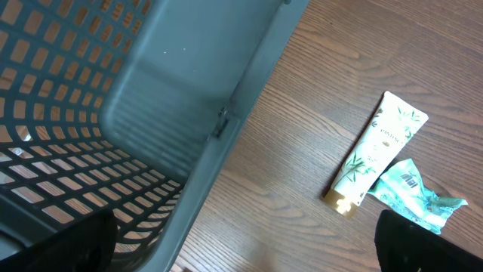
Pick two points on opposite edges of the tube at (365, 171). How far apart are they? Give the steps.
Physical span ~ 21.1 cm
Endpoints: (340, 212), (407, 104)
Span in the image = sqrt((407 - 340)**2 + (212 - 104)**2) = 127 px
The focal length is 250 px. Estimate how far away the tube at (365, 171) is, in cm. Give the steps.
Distance from the camera = focal length * physical span / span in the image = 250 * 21.1 / 127 = 41.5 cm
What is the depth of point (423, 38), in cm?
40.7
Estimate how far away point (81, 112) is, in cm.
40.4
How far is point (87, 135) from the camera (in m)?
0.415
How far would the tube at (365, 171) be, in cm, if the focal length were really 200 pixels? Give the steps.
Distance from the camera = focal length * physical span / span in the image = 200 * 21.1 / 127 = 33.2 cm
